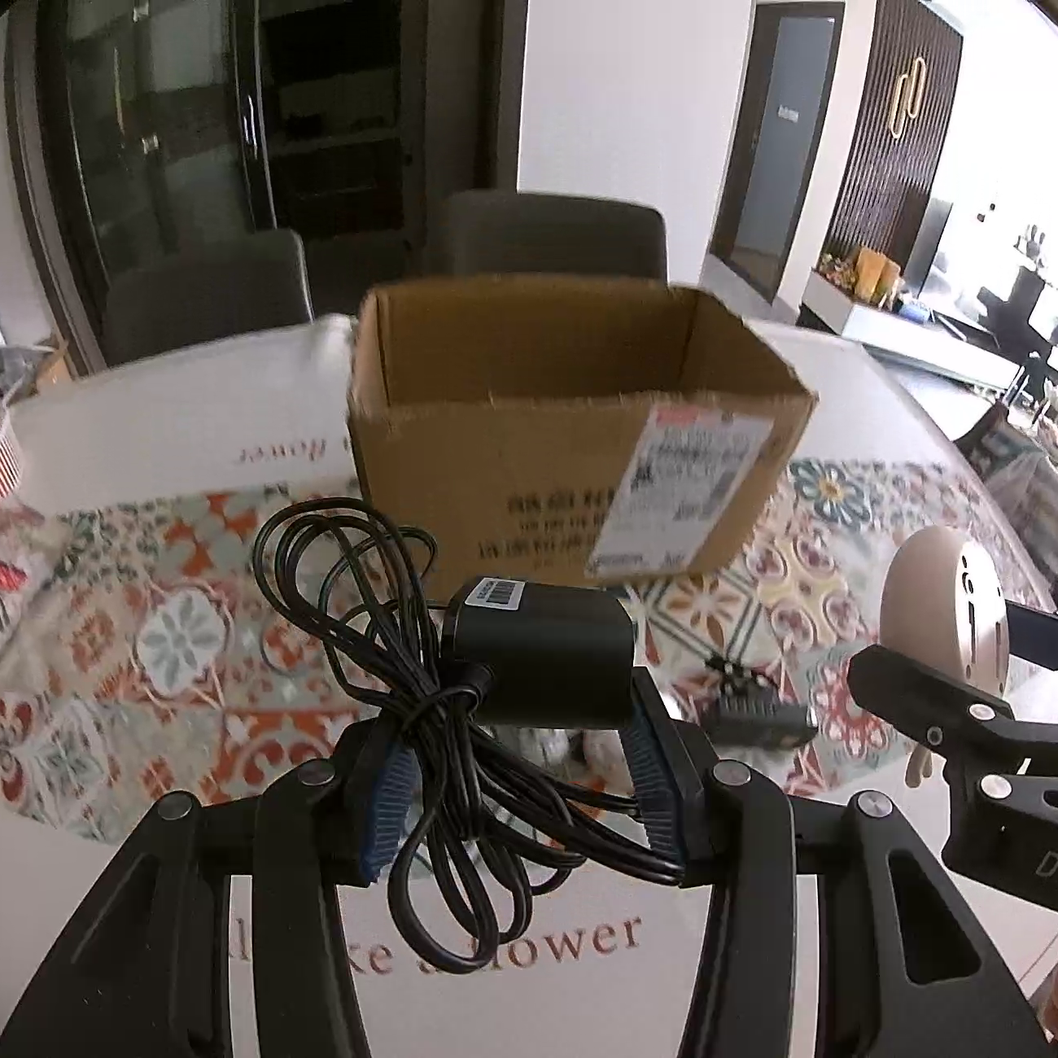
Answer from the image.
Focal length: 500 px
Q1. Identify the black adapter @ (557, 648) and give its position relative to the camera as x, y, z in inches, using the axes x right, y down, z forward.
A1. (0.3, 0.8, 4.1)

